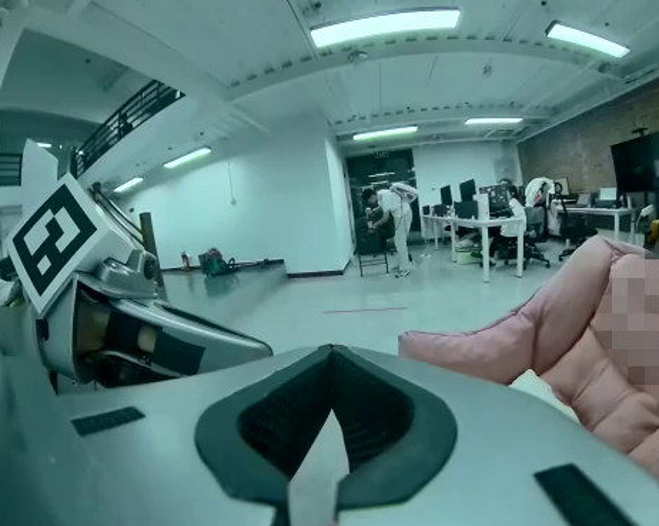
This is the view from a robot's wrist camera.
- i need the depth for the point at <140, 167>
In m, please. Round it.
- About 3.76 meters.
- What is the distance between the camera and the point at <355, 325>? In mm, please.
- Approximately 1913 millimeters.
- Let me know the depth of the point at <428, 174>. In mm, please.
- Roughly 4391 millimeters from the viewpoint.
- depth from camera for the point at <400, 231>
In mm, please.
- Its depth is about 2873 millimeters.
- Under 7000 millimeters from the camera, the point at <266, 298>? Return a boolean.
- true
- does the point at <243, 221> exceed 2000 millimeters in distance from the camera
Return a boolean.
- true
